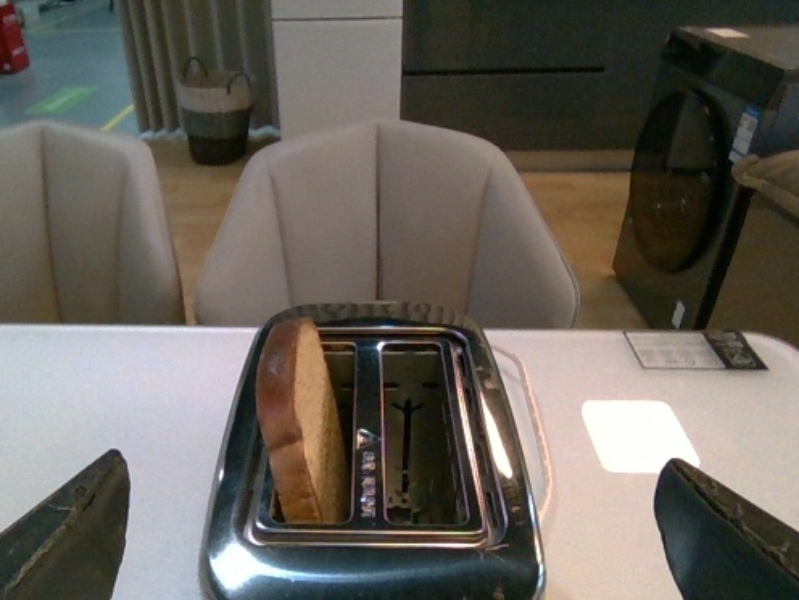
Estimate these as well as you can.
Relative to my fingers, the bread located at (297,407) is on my left.
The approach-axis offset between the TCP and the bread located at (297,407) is 16.2 centimeters.
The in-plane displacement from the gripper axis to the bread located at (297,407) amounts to 2.7 centimeters to the left and 10.7 centimeters down.
